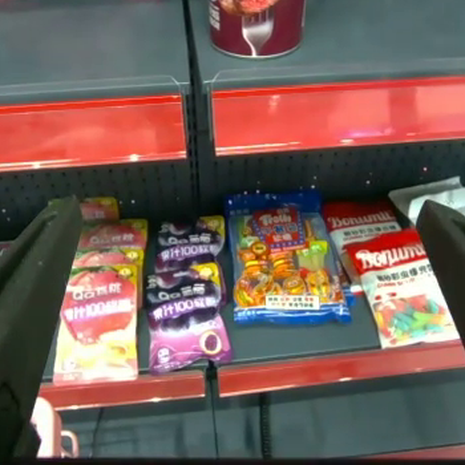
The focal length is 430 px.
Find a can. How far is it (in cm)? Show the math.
Location: (254, 12)
Opposite edges: (210, 22), (303, 22)
Apparent size = 303 - 210 = 93 px
Real size: about 6.1 cm
Distance = focal length * real size / apparent size = 430 * 6.1 / 93 = 28.2 cm
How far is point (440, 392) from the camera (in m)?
0.945
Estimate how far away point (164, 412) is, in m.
0.907
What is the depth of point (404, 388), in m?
0.949
